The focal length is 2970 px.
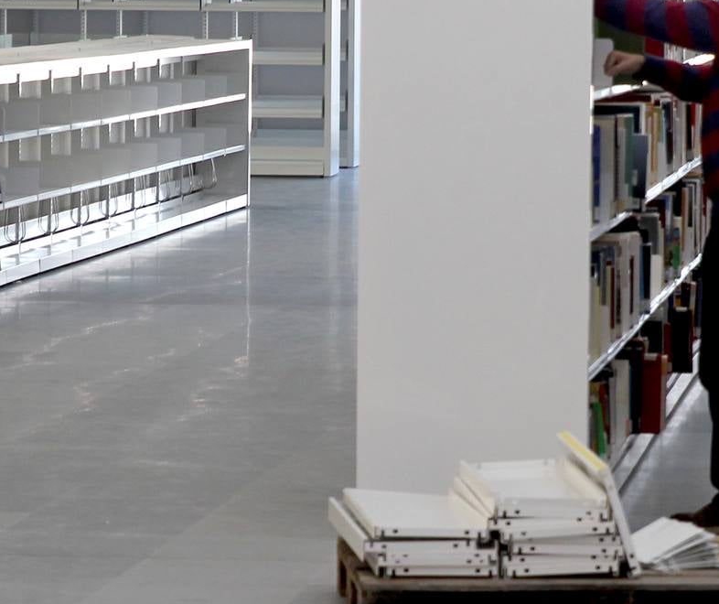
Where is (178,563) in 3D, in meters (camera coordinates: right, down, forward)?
(-0.44, 0.64, 7.25)

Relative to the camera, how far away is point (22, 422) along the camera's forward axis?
10.1 meters

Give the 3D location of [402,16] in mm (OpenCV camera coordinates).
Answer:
(101, -681, 7078)

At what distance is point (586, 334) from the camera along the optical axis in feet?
23.8

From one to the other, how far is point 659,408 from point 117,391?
2658mm

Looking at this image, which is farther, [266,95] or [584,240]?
[266,95]

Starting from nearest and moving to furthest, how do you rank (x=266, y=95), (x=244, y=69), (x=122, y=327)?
(x=122, y=327)
(x=244, y=69)
(x=266, y=95)

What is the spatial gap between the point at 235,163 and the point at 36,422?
11.7m

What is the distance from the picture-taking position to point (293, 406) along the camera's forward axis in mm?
10626

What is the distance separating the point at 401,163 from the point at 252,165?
18.3 meters

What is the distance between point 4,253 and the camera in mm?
16181

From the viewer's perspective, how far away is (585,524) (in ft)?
20.2

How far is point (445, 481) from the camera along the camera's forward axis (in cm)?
732

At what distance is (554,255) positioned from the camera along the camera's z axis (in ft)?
23.6

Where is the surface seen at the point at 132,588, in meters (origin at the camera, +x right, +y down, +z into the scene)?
(-0.52, 0.66, 6.86)

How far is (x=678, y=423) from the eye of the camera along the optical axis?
10.4 metres

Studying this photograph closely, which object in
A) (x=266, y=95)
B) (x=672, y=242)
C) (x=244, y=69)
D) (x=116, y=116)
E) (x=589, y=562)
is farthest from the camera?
(x=266, y=95)

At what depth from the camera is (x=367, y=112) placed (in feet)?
23.6

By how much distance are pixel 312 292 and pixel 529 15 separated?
324 inches

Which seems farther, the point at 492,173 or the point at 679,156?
the point at 679,156

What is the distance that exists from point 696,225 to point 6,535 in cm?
421

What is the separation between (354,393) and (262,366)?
3.23 feet

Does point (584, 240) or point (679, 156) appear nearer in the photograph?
point (584, 240)
